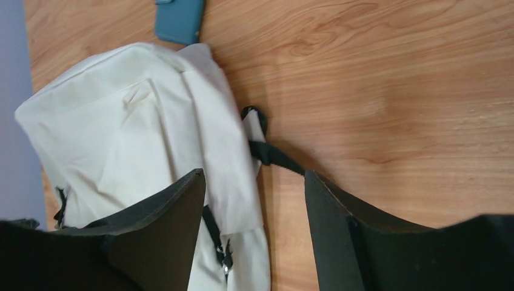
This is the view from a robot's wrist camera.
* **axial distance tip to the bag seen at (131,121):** 11.2 cm
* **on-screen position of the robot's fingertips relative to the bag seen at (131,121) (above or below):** Below
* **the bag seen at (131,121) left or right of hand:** Left
